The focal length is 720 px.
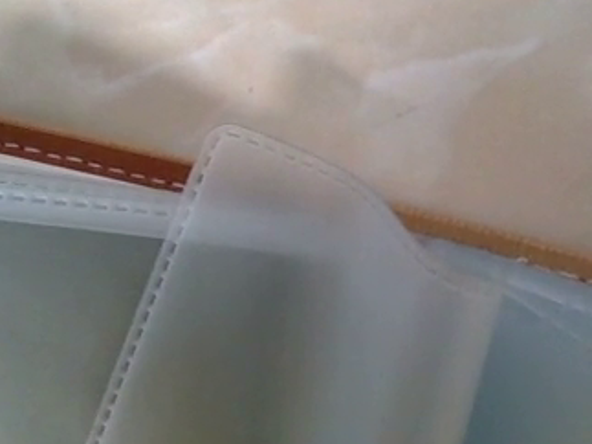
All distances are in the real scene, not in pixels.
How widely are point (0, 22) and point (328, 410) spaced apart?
0.069 metres

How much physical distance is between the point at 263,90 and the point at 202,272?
0.080 feet

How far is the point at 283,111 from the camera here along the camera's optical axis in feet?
0.301

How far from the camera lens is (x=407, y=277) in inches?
2.98

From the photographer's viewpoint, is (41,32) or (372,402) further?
(41,32)

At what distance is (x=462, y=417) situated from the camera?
0.075 meters

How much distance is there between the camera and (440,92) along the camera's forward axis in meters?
0.086

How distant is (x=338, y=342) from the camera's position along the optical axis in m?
0.078

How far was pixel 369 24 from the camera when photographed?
0.087m

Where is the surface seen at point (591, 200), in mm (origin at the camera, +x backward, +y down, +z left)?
(-81, -2, -34)

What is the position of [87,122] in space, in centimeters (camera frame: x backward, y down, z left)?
(-10.1, -1.3, 2.8)

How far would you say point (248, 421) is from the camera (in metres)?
0.086

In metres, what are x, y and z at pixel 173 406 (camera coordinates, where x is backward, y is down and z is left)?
(-0.088, 0.023, 0.015)

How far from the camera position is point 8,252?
0.288 ft

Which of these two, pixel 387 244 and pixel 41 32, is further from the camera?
pixel 41 32

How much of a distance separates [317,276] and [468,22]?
0.034 metres

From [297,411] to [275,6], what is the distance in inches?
1.92

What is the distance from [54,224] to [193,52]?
0.091 feet

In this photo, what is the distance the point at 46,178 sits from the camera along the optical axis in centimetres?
8.8

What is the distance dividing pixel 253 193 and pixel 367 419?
29 mm
